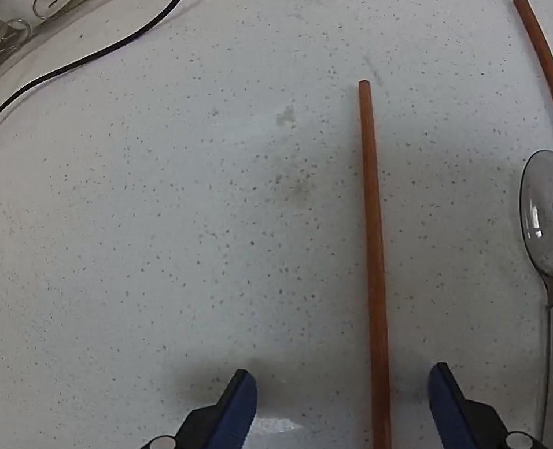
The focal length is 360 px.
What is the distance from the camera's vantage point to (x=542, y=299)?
0.348ft

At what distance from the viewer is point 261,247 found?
0.131 metres

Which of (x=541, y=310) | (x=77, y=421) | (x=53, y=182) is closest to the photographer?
(x=541, y=310)

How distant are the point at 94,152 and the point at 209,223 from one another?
7.8 centimetres

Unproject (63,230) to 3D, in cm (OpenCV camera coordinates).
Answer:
(-10.5, -0.2, 15.3)

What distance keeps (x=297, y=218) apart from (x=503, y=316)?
0.282 feet

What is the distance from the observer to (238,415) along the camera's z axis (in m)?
0.093

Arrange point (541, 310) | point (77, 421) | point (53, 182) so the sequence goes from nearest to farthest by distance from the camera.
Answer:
1. point (541, 310)
2. point (77, 421)
3. point (53, 182)

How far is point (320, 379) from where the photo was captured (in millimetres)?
116

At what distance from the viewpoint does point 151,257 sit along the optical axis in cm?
13.9

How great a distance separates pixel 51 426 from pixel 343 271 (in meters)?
0.164

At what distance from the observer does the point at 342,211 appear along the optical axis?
12.9 cm

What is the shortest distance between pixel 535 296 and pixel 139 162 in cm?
17.4

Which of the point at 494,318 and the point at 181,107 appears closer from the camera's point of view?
the point at 494,318

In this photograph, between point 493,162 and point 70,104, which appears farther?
point 70,104

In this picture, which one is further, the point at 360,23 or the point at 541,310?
the point at 360,23

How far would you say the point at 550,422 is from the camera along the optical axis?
8.9cm

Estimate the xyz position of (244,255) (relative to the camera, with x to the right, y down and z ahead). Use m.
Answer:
(-0.012, 0.011, 0.132)

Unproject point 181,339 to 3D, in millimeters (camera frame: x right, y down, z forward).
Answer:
(-38, 42, 129)

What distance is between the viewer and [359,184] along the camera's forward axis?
13.0 cm

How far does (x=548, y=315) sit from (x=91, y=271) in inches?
7.46

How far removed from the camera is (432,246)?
120 millimetres

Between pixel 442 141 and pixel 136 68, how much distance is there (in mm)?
154
